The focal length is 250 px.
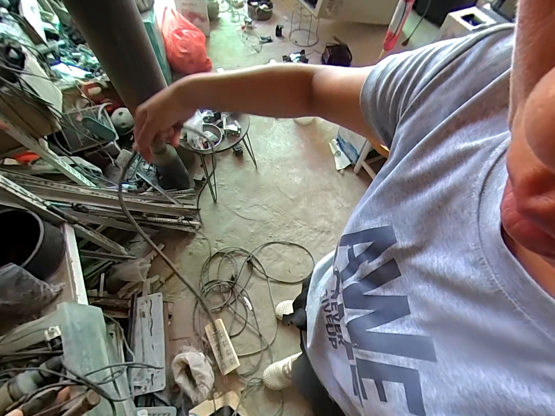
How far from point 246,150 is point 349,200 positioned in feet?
2.387

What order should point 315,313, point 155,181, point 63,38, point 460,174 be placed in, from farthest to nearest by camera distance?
point 63,38
point 155,181
point 315,313
point 460,174

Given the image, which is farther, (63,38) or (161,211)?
(63,38)

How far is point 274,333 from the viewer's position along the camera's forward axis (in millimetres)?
1229

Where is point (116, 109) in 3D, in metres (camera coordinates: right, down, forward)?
(-0.946, -0.576, 1.496)

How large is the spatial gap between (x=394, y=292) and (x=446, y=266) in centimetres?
5.9

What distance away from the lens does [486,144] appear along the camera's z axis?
6.78 inches

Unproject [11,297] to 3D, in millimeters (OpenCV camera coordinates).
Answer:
(-757, 256, 723)

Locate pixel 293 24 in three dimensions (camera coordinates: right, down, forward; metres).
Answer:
(0.135, -1.521, 2.111)

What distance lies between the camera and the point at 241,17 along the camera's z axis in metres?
2.151

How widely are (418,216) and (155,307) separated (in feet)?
4.206

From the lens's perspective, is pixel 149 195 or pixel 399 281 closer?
pixel 399 281

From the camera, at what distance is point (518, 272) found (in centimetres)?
13.9

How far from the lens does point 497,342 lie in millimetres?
149

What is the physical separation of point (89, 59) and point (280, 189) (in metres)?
1.579

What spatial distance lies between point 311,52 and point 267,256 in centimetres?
164.1

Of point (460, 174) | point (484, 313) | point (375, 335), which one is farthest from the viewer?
point (375, 335)

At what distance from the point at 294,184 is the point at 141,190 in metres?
0.901

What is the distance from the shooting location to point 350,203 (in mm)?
1576

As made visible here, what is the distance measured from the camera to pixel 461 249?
0.578ft

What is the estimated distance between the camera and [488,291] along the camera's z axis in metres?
0.154

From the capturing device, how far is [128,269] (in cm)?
120.9
